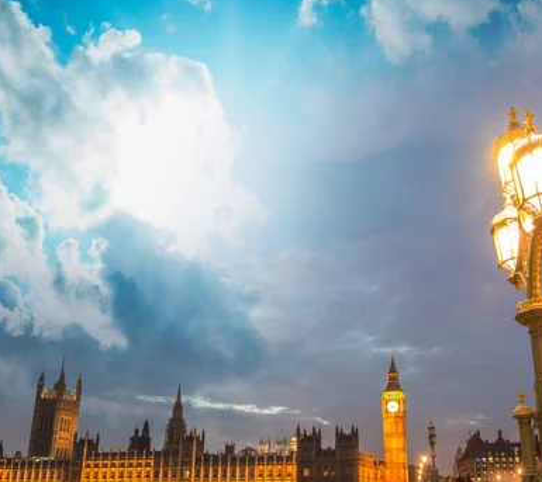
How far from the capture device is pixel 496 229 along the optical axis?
8790 mm

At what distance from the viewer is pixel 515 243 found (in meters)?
8.46

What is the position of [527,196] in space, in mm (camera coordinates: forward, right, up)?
(7195, 3471, 606)

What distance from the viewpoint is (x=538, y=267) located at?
723 centimetres

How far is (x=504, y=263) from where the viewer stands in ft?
28.4

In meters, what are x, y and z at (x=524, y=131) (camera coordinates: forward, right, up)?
(8.06, 3.81, 1.64)

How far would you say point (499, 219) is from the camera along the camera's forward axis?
28.5 ft

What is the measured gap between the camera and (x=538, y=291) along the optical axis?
23.4 ft

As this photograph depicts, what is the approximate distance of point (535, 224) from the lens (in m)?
7.05

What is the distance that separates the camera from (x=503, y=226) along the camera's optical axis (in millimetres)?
8625

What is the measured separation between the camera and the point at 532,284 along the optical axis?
7.20 meters
